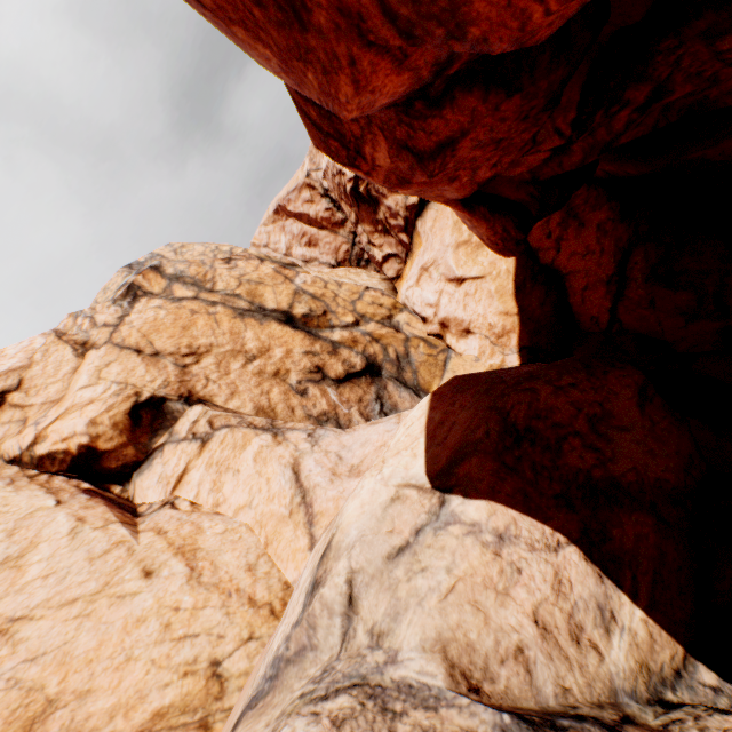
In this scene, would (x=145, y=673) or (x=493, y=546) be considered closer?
(x=493, y=546)

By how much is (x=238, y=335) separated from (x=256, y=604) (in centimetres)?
1257

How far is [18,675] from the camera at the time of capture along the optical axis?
21.8 ft

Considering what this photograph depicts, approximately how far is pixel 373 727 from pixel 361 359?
1732 centimetres

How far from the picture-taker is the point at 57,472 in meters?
13.4

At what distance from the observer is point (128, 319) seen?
55.8ft

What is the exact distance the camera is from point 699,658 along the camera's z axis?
3631 mm

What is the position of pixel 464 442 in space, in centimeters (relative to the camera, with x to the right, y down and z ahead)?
(109, 84, 403)

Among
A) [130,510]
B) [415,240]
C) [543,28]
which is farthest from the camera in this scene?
[415,240]

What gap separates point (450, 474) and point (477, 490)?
325 millimetres

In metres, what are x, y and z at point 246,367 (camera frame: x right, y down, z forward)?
(-5.57, 0.08, 17.05)

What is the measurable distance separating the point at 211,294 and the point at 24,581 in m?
13.9

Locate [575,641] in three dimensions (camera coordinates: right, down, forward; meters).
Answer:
(1.91, 2.50, 3.33)

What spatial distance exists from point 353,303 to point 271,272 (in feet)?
17.2

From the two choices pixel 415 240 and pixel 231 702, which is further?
pixel 415 240

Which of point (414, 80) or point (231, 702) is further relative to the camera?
point (231, 702)

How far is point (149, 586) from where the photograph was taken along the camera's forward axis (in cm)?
809

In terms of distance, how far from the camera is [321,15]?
214 cm

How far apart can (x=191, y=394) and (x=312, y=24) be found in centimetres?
1485

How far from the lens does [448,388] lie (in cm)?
497

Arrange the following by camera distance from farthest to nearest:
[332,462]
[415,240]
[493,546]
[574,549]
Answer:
[415,240]
[332,462]
[574,549]
[493,546]

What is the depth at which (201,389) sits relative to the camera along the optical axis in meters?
15.3

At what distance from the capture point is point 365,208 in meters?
25.0
